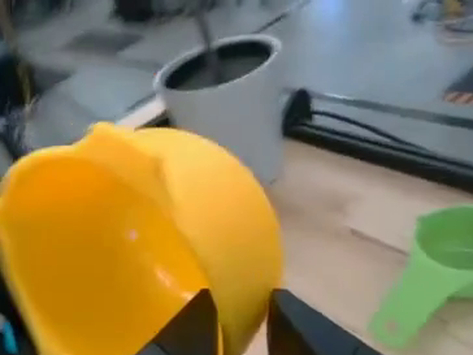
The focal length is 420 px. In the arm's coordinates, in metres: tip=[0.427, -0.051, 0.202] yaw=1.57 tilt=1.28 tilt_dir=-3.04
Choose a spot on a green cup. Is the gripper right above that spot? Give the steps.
Green cup: at (471, 238)
Where the gripper would land: (244, 309)
Gap right in the picture ≈ 0.152 m
Gap up in the picture ≈ 0.189 m
Picture right, in the arm's axes = (cos(yaw), sin(yaw)) = (cos(1.57), sin(1.57)) = (0.001, 1.000)
Picture up, in the arm's axes = (-sin(yaw), cos(yaw)) = (-1.000, 0.001)
Move = gap right · picture right + gap up · picture up = 0.152 · (0.001, 1.000) + 0.189 · (-1.000, 0.001) = (-0.189, 0.152) m
Goal = tip + move = (0.427, -0.051) + (-0.189, 0.152) = (0.238, 0.101) m
Distance to move = √((-0.189)² + 0.152²) = 0.243 m
Lined up (within 0.02 m)? 0.243 ≥ 0.02, so no
